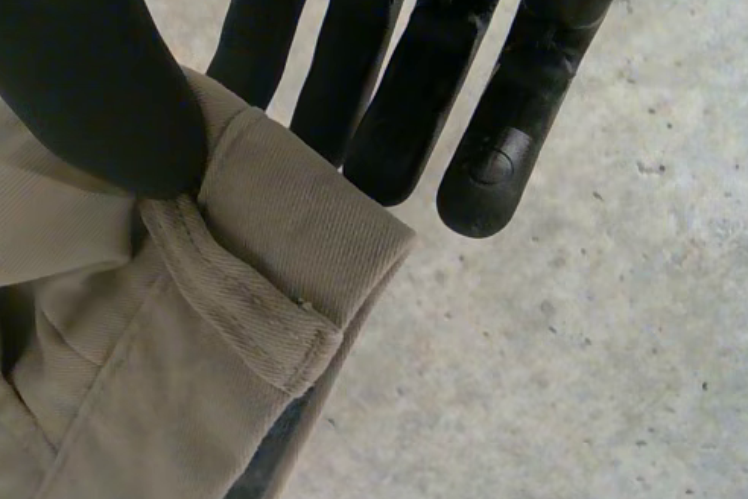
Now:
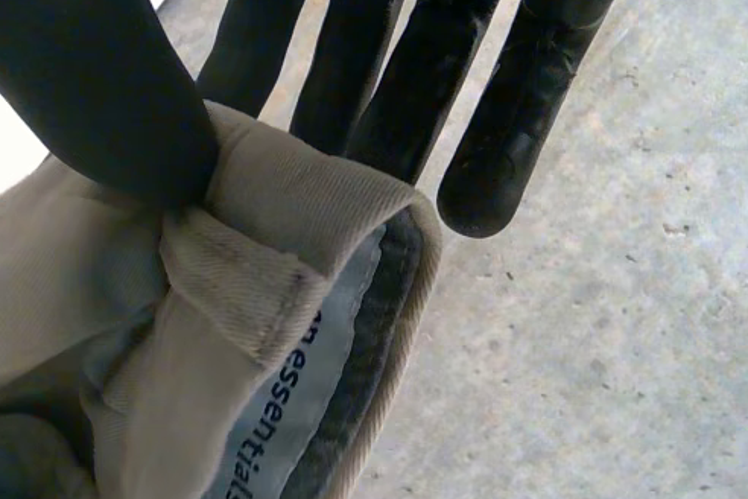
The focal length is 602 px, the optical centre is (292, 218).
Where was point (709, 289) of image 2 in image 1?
[676, 236]
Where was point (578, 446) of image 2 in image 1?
[515, 390]
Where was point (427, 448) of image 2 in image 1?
[356, 378]
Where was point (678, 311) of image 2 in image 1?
[641, 256]
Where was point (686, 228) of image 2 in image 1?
[661, 169]
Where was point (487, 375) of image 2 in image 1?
[429, 307]
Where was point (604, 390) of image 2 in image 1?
[550, 333]
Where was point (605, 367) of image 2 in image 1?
[555, 309]
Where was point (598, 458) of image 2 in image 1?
[534, 404]
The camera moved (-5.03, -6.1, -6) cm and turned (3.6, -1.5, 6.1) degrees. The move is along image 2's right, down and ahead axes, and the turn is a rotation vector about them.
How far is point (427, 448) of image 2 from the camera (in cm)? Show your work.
In image 1: (356, 378)
Lens distortion: small
Without the rotation = (356, 378) rotated by (-3.6, 1.5, -6.1) degrees = (392, 411)
Disparity in y = 411 - 448 = -37 px
Pixels from centre = 411 - 218 = 193 px
Depth = (focal length * move down - pixels from centre * move ahead) / disparity = (602 * (-6.1) - 193 * (-6)) / (-37) = (-3672.2 - (-1158)) / (-37) = -2514.2 / (-37) = 68.0 cm
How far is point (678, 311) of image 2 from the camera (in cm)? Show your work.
In image 1: (641, 256)
Lens distortion: small
Without the rotation = (641, 256) rotated by (-3.6, 1.5, -6.1) degrees = (668, 256)
Disparity in y = 256 - 311 = -55 px
Pixels from centre = 256 - 218 = 38 px
Depth = (focal length * move down - pixels from centre * move ahead) / disparity = (602 * (-6.1) - 38 * (-6)) / (-55) = (-3672.2 - (-228)) / (-55) = -3444.2 / (-55) = 62.6 cm
